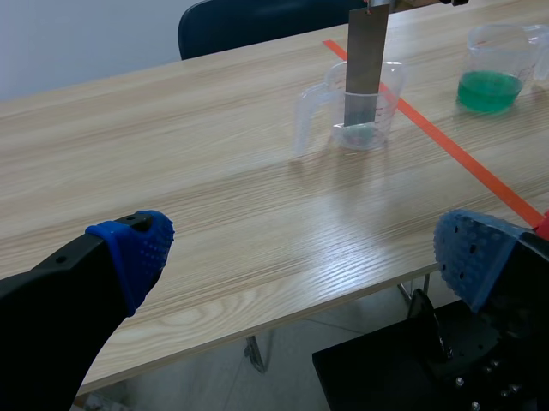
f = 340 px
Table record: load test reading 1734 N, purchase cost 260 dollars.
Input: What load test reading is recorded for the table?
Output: 1734 N
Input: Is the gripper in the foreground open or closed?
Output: The gripper is open.
Input: How far is the cup at x=364, y=116 from where the picture was taken? Use centimetres.
Output: 38.9cm
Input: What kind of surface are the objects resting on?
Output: They are resting on a light wood-grain tabletop.
Input: Find out if the spot at x=110, y=129 is farther than 80cm from the camera
Return a boolean.
Output: false
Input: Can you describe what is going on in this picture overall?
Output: A wrist or hand-held gripper camera looks over a light wood-grain table with two clear plastic measuring cups near the far side, one of them holding green liquid. A flat metal strip reaches down into the other cup, and an orange-red line of tape runs across the tabletop. Black gripper fingers with blue textured pads show at the left and right edges.
Input: What's the z-distance of the spot at x=111, y=128 from the camera? Use centimetres.
Output: 52.5cm
